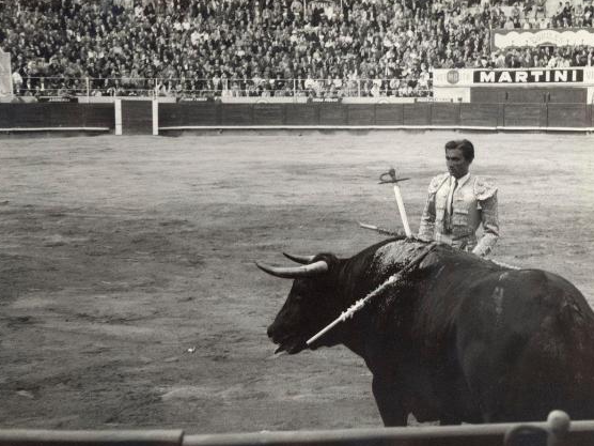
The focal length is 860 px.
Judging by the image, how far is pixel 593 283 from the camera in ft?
21.9

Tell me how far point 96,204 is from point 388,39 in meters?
16.3

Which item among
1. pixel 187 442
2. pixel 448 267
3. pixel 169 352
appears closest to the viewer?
pixel 187 442

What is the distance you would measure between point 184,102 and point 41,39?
402cm

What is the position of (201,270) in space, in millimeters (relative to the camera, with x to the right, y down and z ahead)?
(-808, 397, 7251)

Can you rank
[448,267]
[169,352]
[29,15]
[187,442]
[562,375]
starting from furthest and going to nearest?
[29,15] > [169,352] > [448,267] > [562,375] > [187,442]

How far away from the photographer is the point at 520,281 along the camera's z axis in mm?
2736

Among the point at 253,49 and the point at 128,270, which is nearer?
the point at 128,270

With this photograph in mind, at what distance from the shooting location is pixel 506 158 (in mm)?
16684

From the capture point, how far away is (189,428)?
154 inches

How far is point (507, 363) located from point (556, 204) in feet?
28.5

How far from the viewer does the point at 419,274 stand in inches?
129

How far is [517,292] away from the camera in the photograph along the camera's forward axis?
2701 mm

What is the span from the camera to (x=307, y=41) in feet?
82.8

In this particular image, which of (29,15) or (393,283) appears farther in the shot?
(29,15)

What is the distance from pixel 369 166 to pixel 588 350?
12947mm

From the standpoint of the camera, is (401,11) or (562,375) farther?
(401,11)

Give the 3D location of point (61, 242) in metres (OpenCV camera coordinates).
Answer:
(-2.32, 0.19, 8.46)

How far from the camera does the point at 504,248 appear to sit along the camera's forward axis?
317 inches

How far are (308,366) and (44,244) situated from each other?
4.34m

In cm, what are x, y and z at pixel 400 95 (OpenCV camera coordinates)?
(296, -365, 2470)

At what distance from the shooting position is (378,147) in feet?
64.3

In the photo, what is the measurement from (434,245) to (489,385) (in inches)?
33.2
